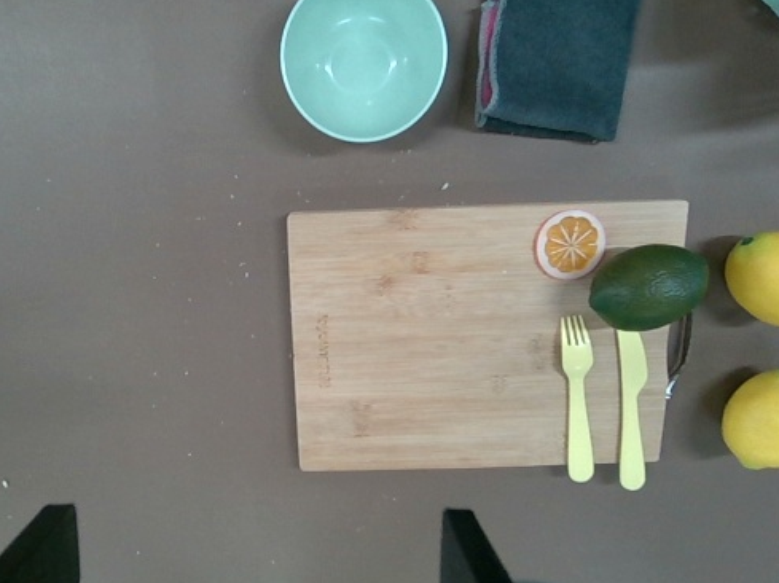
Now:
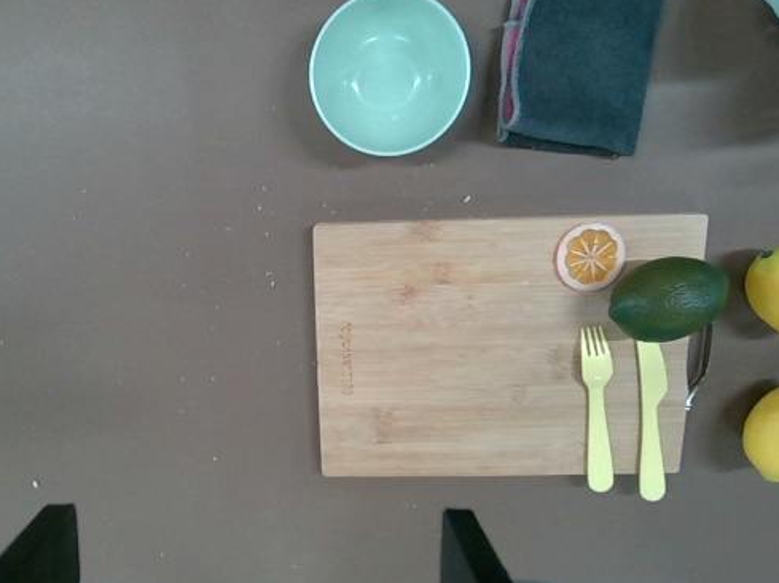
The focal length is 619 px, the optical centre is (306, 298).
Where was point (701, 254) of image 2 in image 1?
[682, 241]
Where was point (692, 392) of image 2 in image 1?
[672, 380]
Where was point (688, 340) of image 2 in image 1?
[669, 328]
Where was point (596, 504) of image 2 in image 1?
[577, 494]
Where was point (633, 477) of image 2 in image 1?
[613, 466]
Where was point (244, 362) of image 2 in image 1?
[218, 356]
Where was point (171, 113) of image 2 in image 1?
[138, 99]
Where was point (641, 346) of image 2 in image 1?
[621, 335]
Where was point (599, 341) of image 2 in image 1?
[579, 330]
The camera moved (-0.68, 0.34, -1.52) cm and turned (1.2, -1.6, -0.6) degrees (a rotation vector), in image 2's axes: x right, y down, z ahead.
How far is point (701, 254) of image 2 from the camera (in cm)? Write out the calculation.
Match in image 1: (682, 241)
Lens distortion: small
With the camera's turn undone = (682, 241) rotated by (-1.2, 1.6, 0.6) degrees = (706, 257)
Parallax in x = 706 - 701 = 5 px, too small to triangulate
Depth ≈ 51.1 cm
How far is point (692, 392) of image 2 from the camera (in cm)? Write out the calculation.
Match in image 1: (672, 380)
Lens distortion: small
With the camera's turn undone = (672, 380) rotated by (-1.2, 1.6, 0.6) degrees = (696, 399)
Parallax in y = 399 - 392 = 7 px, too small to triangulate
Depth ≈ 54.8 cm
